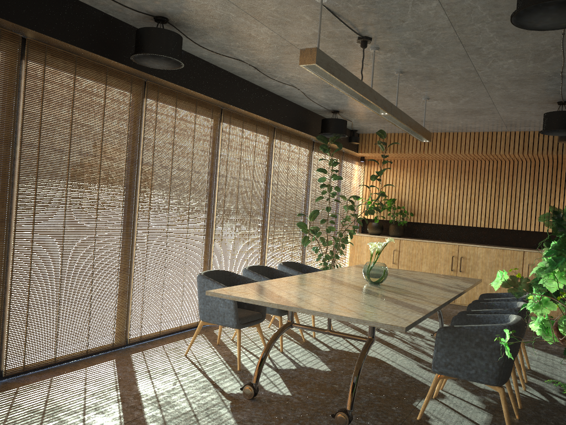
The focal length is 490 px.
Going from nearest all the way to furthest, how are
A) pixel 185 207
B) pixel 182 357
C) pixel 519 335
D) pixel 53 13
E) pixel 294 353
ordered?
pixel 519 335 < pixel 53 13 < pixel 182 357 < pixel 294 353 < pixel 185 207

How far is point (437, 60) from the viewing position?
547 cm

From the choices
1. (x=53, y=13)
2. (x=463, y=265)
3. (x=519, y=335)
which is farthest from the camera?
(x=463, y=265)

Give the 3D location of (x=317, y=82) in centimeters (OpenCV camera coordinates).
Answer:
(48, -180, 679)

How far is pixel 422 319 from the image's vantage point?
3.93 m

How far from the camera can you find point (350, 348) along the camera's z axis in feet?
20.5

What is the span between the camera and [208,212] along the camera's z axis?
6.76 m

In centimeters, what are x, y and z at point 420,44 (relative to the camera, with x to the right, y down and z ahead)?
(141, -172, 502)

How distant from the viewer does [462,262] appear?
399 inches

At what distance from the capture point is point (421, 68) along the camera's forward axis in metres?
5.83

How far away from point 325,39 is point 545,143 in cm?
589

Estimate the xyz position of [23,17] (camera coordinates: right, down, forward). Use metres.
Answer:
(-2.16, -1.62, 4.08)

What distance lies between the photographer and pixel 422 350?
642cm

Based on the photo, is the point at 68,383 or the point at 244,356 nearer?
the point at 68,383

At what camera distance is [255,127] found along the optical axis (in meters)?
7.64

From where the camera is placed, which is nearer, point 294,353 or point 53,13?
point 53,13

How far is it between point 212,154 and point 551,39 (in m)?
4.18

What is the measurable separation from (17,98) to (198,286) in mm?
2551

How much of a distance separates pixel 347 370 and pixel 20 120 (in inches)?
161

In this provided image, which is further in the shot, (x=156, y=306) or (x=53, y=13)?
(x=156, y=306)

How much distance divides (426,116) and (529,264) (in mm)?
3671

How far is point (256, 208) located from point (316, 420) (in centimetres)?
424

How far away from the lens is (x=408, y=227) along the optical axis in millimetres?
11520
